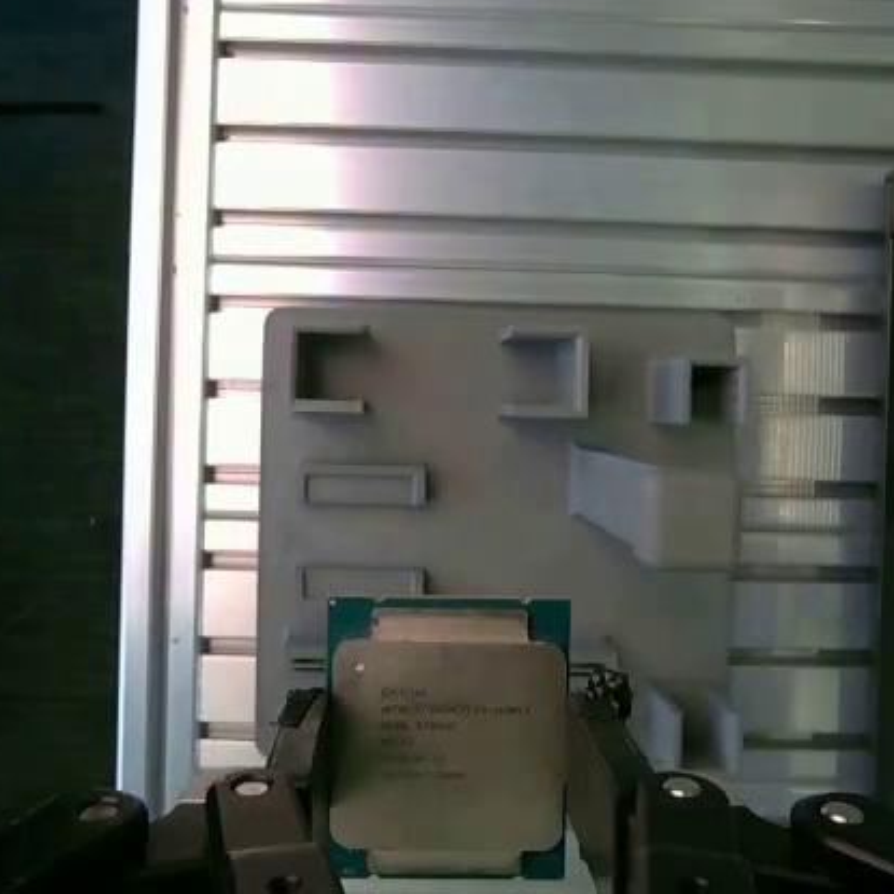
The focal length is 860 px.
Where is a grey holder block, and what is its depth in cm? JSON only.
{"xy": [673, 515], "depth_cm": 25.3}
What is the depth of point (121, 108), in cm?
122.1
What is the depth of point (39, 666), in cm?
121.6
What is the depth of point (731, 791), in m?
0.40
